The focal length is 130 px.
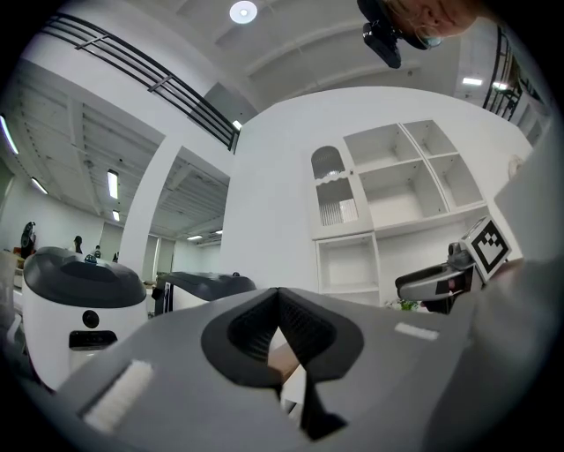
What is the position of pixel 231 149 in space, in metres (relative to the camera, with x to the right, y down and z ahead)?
(-0.842, -1.321, 2.086)

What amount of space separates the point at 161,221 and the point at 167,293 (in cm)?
454.1

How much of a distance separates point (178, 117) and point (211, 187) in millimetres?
1378

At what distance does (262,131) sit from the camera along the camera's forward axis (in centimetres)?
172.7

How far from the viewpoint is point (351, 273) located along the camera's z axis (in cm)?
72.7

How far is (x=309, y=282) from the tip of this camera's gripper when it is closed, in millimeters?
816

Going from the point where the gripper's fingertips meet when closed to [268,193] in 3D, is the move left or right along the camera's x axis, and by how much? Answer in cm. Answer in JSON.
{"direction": "left", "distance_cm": 11.3}

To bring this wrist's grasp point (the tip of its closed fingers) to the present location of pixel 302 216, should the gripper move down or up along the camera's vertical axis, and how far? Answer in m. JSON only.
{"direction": "up", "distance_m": 0.114}

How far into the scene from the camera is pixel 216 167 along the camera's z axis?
1.566 metres

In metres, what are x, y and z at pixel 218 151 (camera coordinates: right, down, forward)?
(-0.846, -1.016, 1.614)

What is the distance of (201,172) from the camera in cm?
162.4

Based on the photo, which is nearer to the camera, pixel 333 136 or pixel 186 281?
pixel 186 281

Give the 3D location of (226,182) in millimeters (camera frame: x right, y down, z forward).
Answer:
(-798, -637, 1870)

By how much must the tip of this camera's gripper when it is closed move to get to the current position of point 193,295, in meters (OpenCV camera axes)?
(-0.406, 0.275, 0.403)

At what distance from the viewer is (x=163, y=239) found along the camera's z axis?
4801mm

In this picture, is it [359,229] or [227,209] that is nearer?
[359,229]

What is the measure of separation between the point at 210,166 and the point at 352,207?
170.4 cm

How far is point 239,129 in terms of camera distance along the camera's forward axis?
7.601ft

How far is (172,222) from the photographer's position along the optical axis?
3.751m

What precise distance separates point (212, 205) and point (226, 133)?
1.639m

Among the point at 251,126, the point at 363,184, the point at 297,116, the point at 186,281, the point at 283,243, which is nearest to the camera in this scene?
the point at 186,281

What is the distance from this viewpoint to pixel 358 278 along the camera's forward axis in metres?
0.695

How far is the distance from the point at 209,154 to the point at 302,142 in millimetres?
1168

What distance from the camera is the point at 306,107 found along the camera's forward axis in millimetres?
1394

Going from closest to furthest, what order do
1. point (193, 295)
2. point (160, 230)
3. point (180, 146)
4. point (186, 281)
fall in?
point (193, 295) < point (186, 281) < point (180, 146) < point (160, 230)

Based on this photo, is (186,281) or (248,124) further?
(248,124)

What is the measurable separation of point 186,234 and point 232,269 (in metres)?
4.887
